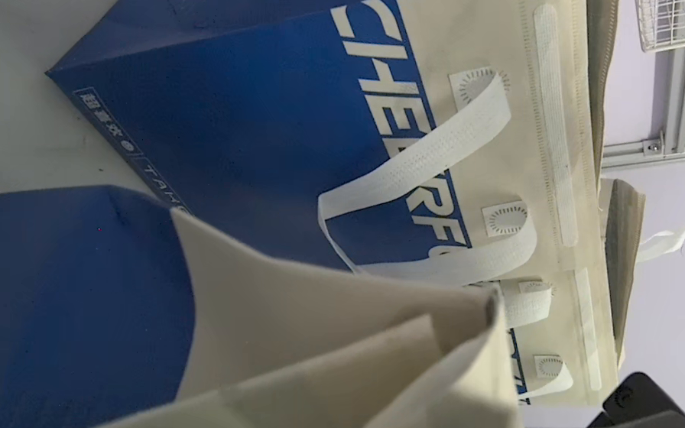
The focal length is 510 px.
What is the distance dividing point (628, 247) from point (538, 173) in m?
0.162

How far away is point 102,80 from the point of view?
0.297 metres

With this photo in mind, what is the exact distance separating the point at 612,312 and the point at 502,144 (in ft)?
0.749

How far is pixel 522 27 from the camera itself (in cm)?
22.7

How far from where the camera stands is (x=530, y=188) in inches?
11.28

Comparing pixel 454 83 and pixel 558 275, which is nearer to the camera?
pixel 454 83

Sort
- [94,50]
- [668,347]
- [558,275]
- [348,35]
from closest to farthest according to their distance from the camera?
[348,35] < [94,50] < [558,275] < [668,347]

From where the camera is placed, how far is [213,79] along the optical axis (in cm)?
27.9

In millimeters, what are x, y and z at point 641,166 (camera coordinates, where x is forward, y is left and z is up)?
(776, -499, 76)

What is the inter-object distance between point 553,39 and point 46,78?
0.262 m

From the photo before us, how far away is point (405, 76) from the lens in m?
0.256

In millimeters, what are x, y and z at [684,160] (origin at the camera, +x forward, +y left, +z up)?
(743, -556, 84)

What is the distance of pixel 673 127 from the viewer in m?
0.682

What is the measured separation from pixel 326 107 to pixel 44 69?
0.489ft

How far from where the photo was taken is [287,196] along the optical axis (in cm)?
32.3

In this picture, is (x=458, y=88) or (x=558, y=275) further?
(x=558, y=275)

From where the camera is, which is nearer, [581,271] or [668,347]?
[581,271]

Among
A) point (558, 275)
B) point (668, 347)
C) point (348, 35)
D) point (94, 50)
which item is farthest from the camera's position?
point (668, 347)

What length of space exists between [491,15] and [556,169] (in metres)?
0.095

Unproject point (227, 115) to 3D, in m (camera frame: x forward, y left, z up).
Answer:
(0.292, 0.055, 0.048)

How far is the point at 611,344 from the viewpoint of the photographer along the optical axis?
1.279 ft

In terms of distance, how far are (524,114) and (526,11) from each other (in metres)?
0.053

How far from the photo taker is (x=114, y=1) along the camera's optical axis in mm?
355
